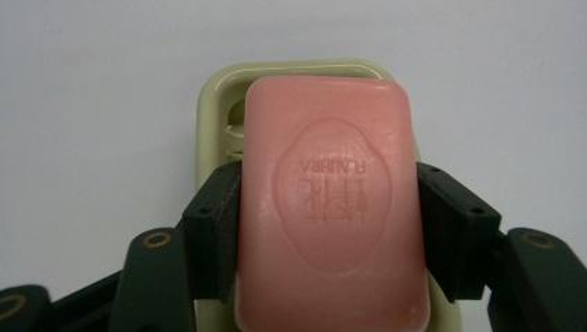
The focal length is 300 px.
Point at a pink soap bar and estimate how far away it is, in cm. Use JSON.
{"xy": [331, 267], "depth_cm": 7.5}
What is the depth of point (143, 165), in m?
0.143
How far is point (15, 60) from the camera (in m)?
0.158
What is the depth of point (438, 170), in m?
0.089
